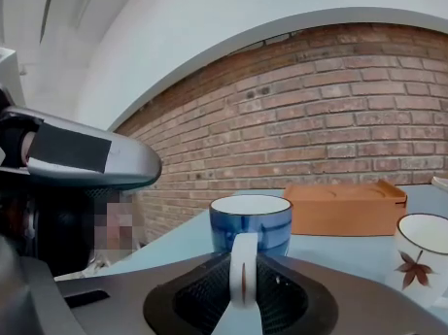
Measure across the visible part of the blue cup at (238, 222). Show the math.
Actual size ≈ 6.9 cm
Edge pixels: (210, 221), (290, 226)
Apparent size = √((290 − 210)² + (226 − 221)²) = 80 px
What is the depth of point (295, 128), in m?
0.552
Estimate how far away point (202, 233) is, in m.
0.344
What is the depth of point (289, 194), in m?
0.317
